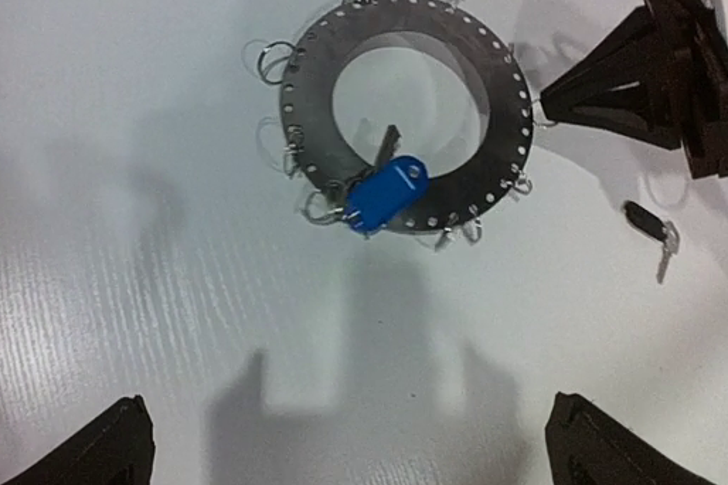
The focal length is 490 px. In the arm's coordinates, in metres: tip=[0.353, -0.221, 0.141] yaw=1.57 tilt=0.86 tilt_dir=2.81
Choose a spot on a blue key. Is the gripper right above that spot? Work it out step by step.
Blue key: pixel (398, 183)
Spot straight below the gripper: (250, 392)
Gap right in the image: about 0.063 m
Gap up in the image: about 0.096 m
Image right, in the arm's axes = (cos(yaw), sin(yaw)) = (cos(1.57), sin(1.57)) = (0.001, 1.000)
Image up, in the arm's axes = (-sin(yaw), cos(yaw)) = (-1.000, 0.001)
Move = gap right * image right + gap up * image up = 0.063 * (0.001, 1.000) + 0.096 * (-1.000, 0.001) = (-0.096, 0.063) m
New position = tip + move = (0.353, -0.221) + (-0.096, 0.063) = (0.257, -0.158) m
Distance to move = sqrt((-0.096)^2 + 0.063^2) = 0.115 m
Lined up (within 0.02 m)? 0.115 >= 0.02, so no
